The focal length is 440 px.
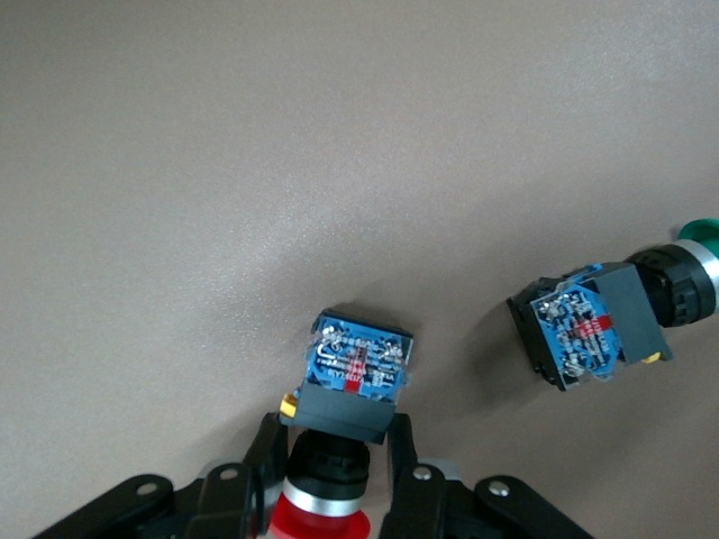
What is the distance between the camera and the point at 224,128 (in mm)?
173

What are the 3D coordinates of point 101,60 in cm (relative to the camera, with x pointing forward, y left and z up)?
(17.2, 10.4, 8.6)

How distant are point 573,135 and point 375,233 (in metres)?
0.089

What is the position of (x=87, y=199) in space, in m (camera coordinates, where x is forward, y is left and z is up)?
(0.172, 0.110, 0.030)

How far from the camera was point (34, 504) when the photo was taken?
170mm

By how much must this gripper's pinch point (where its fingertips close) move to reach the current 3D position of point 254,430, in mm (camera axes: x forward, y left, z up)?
(8, 33, 0)

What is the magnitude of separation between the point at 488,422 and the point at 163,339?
0.133 metres

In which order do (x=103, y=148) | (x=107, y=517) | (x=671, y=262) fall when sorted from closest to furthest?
(x=107, y=517)
(x=671, y=262)
(x=103, y=148)

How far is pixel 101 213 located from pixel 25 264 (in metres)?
0.036

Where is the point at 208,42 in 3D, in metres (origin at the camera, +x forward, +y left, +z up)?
(0.173, 0.062, 0.093)

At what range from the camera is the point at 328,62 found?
0.570ft

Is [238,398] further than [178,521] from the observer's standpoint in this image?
Yes

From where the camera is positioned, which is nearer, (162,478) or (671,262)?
(162,478)

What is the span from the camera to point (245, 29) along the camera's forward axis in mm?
173

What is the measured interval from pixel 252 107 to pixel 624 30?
6.06 inches

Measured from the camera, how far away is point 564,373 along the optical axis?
14.8cm

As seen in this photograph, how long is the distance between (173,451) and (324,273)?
0.093 meters

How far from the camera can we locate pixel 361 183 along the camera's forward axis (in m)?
0.173

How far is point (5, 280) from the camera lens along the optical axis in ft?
0.560

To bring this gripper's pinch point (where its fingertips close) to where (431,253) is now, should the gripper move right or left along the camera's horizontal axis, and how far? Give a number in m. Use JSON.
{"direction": "right", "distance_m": 0.038}

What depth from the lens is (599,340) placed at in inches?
5.75

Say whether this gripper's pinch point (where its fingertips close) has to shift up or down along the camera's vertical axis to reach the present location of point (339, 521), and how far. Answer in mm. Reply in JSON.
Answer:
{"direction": "down", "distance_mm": 19}

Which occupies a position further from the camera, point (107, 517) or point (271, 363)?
point (271, 363)

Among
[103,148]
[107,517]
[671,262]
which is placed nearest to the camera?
[107,517]

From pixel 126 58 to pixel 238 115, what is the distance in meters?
0.050

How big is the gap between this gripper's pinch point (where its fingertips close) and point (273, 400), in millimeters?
29

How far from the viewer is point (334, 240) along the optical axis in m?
0.173
